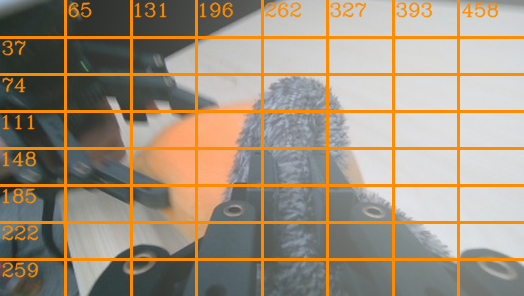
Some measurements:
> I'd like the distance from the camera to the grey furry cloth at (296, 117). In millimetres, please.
105
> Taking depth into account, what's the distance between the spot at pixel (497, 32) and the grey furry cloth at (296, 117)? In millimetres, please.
390
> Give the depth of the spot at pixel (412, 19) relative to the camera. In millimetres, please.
411
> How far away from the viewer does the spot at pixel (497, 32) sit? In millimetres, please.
337
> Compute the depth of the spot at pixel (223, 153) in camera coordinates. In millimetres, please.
129
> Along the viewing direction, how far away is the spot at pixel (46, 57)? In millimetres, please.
165
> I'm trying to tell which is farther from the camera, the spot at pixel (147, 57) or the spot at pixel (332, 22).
spot at pixel (332, 22)
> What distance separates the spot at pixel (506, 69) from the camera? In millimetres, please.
285
